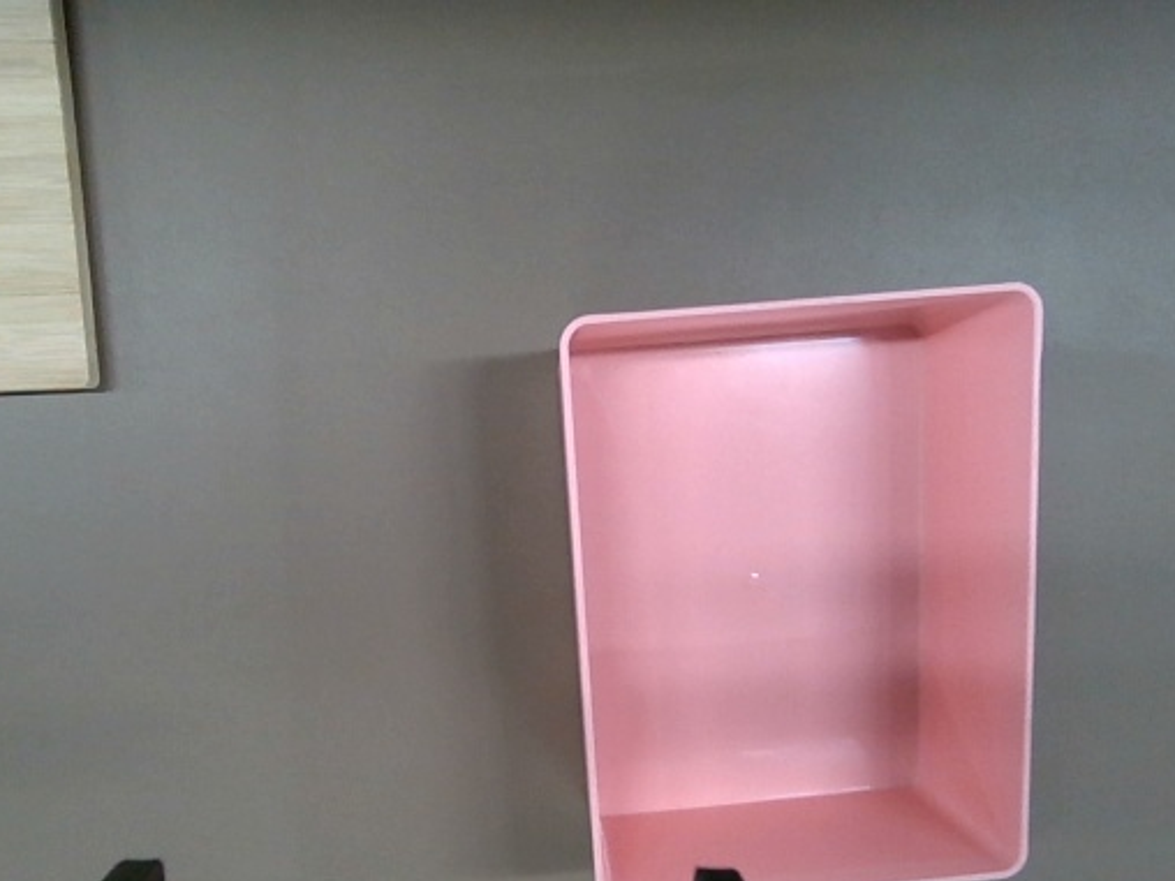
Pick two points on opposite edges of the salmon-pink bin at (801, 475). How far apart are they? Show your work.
Physical size: about 25.1 cm
Edge pixels: (576, 615), (1033, 585)
Apparent size = sqrt((1033 - 576)^2 + (615 - 585)^2) = 458 px
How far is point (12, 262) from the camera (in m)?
0.50
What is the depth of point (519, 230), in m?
0.52
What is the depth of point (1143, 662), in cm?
58.1
